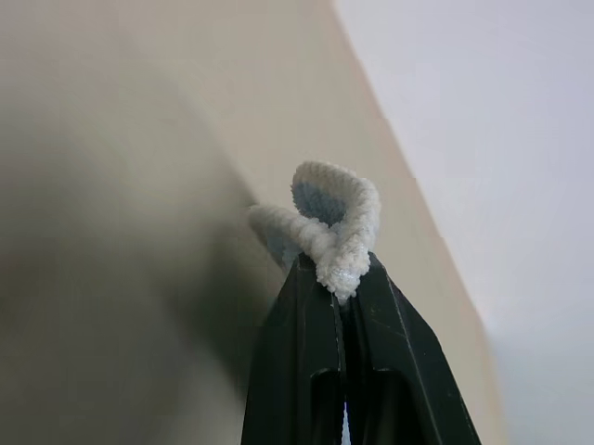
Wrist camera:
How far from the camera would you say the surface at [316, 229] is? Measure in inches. The camera is 3.3 inches from the surface at [316, 229].
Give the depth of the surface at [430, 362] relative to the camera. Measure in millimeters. 61 millimeters.
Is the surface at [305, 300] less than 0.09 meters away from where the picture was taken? yes
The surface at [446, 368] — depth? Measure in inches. I'd estimate 2.4 inches.
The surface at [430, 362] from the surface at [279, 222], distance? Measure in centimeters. I'd say 5.4 centimeters.
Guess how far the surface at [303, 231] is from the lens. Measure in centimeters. Its depth is about 8.5 centimeters.
